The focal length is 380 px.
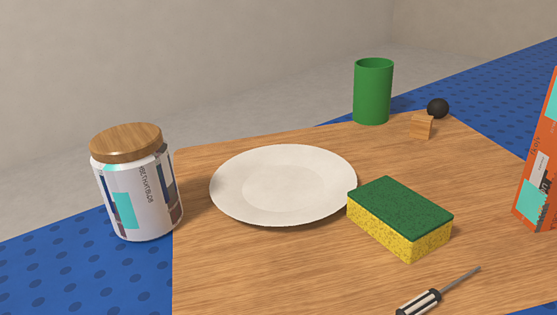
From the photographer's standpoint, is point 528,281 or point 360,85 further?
point 360,85

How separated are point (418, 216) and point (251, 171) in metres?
0.262

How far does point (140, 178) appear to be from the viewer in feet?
1.405

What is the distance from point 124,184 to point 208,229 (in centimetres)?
12.1

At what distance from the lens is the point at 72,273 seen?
0.435 m

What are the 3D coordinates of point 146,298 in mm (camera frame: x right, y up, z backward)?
(-138, -147, -399)

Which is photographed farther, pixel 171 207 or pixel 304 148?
pixel 304 148

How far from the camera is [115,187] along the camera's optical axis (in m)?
0.428

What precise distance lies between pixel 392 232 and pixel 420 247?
0.107ft

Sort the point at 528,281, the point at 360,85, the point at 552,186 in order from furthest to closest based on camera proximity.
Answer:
the point at 360,85 > the point at 552,186 > the point at 528,281

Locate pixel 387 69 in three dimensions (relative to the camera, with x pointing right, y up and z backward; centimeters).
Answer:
(19.2, 15.5, -66.9)

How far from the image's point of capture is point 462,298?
37.5 cm

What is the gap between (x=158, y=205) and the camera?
1.493 ft

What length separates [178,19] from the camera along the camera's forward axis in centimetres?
270.2

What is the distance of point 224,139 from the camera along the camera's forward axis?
2.495m

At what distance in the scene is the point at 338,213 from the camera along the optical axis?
499 mm

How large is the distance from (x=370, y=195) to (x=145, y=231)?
27.6cm

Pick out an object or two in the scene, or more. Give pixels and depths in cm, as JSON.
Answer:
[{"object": "plate", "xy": [282, 185], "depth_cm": 55.7}, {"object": "block", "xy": [421, 126], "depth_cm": 64.8}, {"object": "mug", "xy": [372, 90], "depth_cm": 68.4}, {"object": "ball", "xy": [437, 108], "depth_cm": 70.1}]
